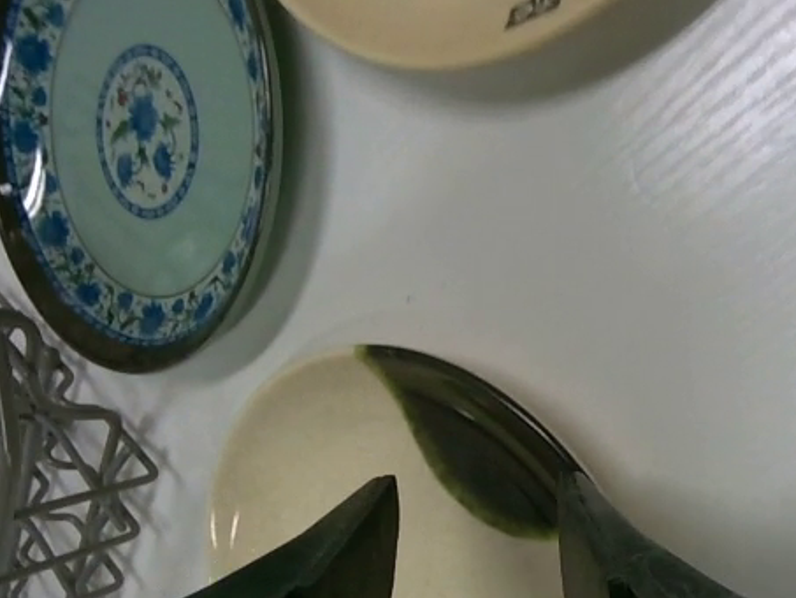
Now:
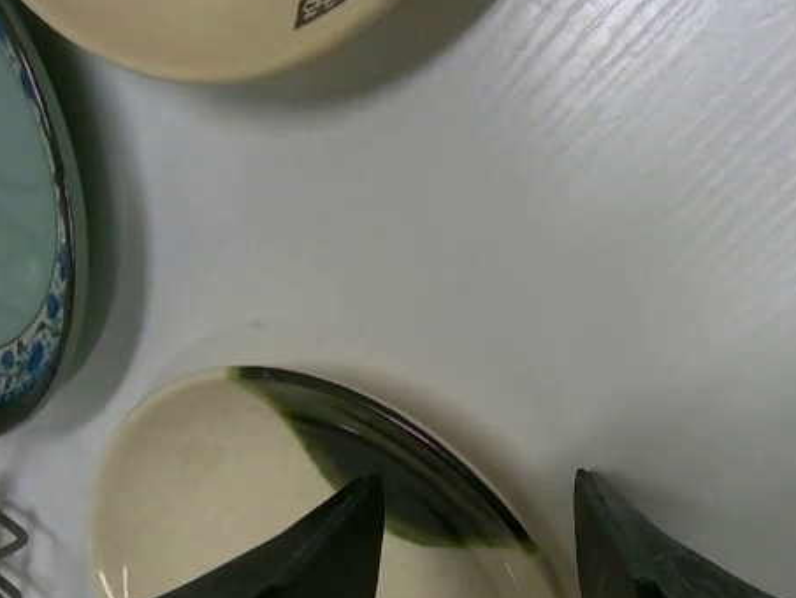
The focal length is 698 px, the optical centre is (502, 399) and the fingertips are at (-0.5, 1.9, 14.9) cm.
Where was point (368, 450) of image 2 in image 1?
[478, 436]
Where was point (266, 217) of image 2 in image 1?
[436, 201]
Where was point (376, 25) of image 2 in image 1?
[575, 37]
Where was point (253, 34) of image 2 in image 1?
[464, 31]
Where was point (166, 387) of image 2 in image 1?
[301, 360]
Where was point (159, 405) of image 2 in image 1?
[290, 376]
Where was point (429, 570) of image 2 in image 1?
[515, 563]
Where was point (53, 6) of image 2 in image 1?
out of view
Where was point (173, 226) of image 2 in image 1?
[351, 200]
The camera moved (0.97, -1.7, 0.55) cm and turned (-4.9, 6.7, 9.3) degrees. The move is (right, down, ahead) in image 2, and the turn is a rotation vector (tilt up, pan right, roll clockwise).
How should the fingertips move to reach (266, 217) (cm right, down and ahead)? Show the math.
Same point in image 1: (436, 201)
Lens distortion: small
With the camera's turn undone = (436, 201) rotated by (4.9, -6.7, -9.3) degrees = (312, 151)
Parallax in y = 151 - 217 = -66 px
Pixels from centre = 151 - 399 = -248 px
Depth = (focal length × move down - pixels from centre × move ahead) / parallax = (698 × (-1.7) - (-248) × 0.55) / (-66) = (-1186.6 - (-136.4)) / (-66) = -1050.2 / (-66) = 15.9 cm
Right of the camera = (x - centre x) × depth / focal length = (266 - 502) × 15.9 / 698 = -5.4 cm
Down from the camera = (y - centre y) × depth / focal length = (217 - 399) × 15.9 / 698 = -4.1 cm
Offset = (right, down, depth) - fingertips = (-5.4, -4.1, 15.9) - (-0.5, 1.9, 14.9) = (-4.9, -6.0, 1.0) cm
Is that point where the fingertips would close? no
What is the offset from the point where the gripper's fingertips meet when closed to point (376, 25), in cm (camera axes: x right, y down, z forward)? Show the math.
Same point in image 1: (575, 37)
Lens distortion: small
With the camera's turn undone = (575, 37) rotated by (4.9, -6.7, -9.3) degrees = (428, -43)
Parallax in y = -43 - 25 = -68 px
Pixels from centre = -43 - 399 = -442 px
Depth = (focal length × move down - pixels from centre × move ahead) / parallax = (698 × (-1.7) - (-442) × 0.55) / (-68) = (-1186.6 - (-243.1)) / (-68) = -943.5 / (-68) = 13.9 cm
Right of the camera = (x - centre x) × depth / focal length = (376 - 502) × 13.9 / 698 = -2.5 cm
Down from the camera = (y - centre y) × depth / focal length = (25 - 399) × 13.9 / 698 = -7.4 cm
Offset = (right, down, depth) - fingertips = (-2.5, -7.4, 13.9) - (-0.5, 1.9, 14.9) = (-2.0, -9.3, -1.0) cm
Is that point where the fingertips would close? no
